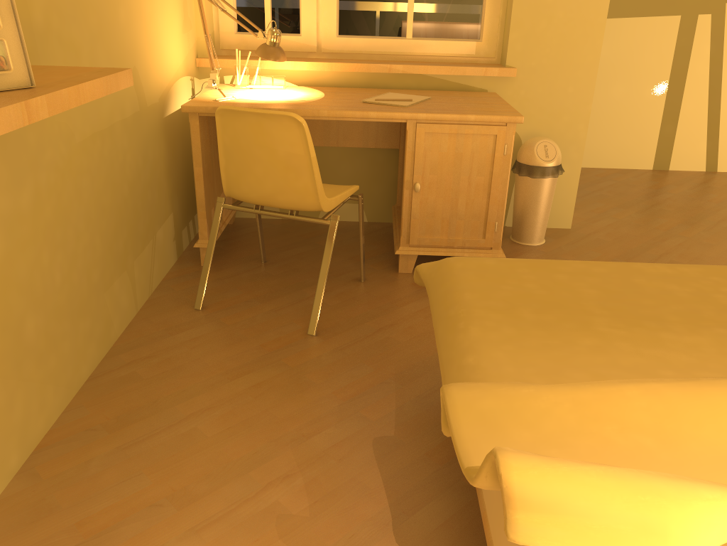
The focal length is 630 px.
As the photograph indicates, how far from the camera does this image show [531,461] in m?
0.95

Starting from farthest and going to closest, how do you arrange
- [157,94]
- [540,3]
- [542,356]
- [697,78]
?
1. [697,78]
2. [540,3]
3. [157,94]
4. [542,356]

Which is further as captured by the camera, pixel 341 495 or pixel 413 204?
pixel 413 204

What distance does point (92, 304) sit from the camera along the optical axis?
205 cm

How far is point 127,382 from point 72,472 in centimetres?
41

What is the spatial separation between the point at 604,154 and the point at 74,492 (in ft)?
14.0

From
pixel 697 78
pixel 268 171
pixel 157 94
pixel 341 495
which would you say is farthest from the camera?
pixel 697 78

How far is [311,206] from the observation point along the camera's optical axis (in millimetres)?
2315

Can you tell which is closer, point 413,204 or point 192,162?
point 413,204

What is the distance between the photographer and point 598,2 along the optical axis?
301cm

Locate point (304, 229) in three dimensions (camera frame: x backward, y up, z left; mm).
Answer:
(-3353, 232, 312)

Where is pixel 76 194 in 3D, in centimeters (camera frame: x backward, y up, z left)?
(-190, 24, 87)

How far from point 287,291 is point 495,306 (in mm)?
1217

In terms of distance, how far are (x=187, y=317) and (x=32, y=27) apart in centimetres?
114

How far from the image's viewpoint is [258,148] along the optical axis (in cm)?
224

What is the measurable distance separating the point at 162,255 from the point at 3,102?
5.60 ft

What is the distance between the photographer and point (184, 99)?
2.96 m

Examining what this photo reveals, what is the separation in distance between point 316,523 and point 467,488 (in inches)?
15.8

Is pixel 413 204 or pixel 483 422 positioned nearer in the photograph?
pixel 483 422

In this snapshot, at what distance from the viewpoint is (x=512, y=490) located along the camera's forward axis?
0.95m

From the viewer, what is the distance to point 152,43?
2.51 metres

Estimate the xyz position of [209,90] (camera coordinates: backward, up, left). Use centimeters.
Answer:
(-295, 85, 72)

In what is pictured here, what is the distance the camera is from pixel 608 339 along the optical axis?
1491 mm
